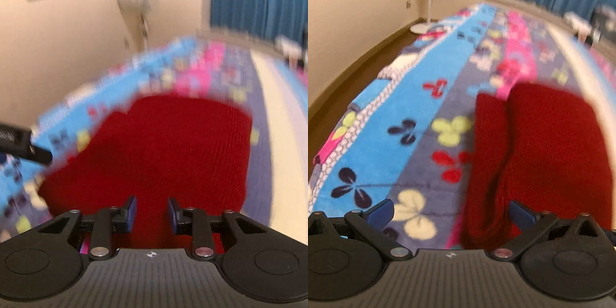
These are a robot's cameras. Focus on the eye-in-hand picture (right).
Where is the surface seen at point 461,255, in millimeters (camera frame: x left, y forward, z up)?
(0, 59, -38)

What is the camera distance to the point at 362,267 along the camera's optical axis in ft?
0.144

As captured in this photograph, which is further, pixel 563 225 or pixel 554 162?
pixel 554 162

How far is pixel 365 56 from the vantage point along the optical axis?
1134mm

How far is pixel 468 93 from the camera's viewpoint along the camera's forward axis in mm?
362

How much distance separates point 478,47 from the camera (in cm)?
51.2

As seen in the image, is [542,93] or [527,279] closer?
[527,279]

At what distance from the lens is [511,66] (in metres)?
0.474

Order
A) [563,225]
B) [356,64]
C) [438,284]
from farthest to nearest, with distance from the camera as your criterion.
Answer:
[356,64]
[563,225]
[438,284]

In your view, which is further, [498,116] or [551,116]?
[498,116]

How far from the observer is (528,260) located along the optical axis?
54 mm

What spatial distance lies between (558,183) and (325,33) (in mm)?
1339

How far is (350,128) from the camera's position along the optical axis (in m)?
0.271

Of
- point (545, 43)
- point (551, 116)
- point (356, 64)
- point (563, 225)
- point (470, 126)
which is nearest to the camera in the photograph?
point (563, 225)

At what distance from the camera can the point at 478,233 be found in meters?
0.178

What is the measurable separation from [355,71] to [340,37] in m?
0.342

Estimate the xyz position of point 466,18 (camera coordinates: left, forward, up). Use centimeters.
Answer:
(-3.3, 67.8, 66.1)

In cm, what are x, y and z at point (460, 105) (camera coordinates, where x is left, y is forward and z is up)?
(0.3, 33.8, 9.4)

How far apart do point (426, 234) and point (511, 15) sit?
139.4cm

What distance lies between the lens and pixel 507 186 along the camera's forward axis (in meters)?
0.183

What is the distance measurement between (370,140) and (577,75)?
80.4cm

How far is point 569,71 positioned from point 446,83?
56.3cm

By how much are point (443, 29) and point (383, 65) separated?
87.1cm
